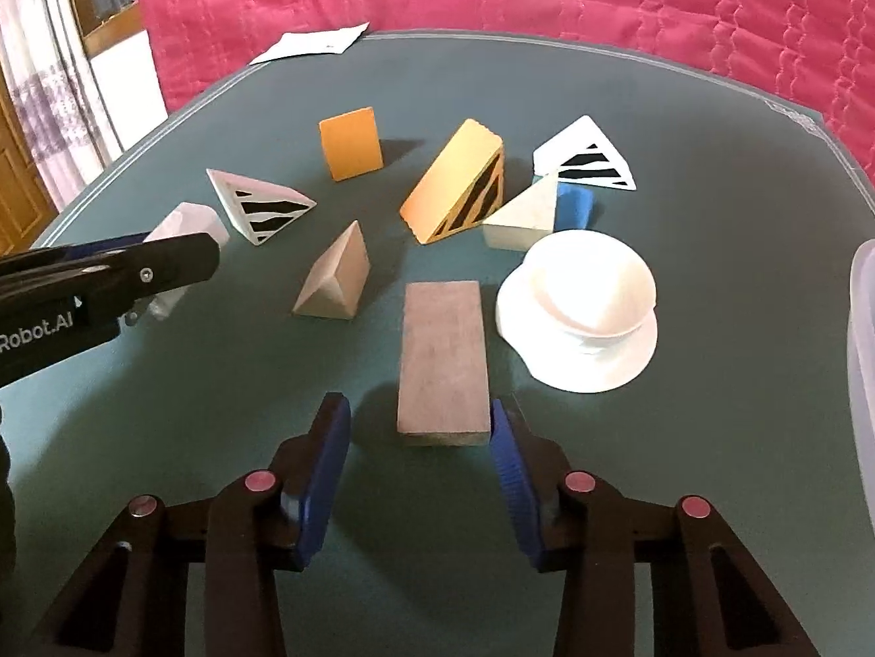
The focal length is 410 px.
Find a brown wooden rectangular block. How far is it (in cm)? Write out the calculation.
Location: (443, 385)
Edge pixels: (401, 365), (486, 362)
Size in pixels = √((486 − 401)² + (365 − 362)²) = 85 px
Actual size ≈ 2.7 cm
Depth = focal length × actual size / size in pixels = 410 × 2.7 / 85 = 13.0 cm
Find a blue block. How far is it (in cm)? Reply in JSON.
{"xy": [575, 201], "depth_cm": 17.6}
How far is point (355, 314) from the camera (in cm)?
16.4
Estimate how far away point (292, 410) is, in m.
0.138
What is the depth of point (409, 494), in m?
0.116
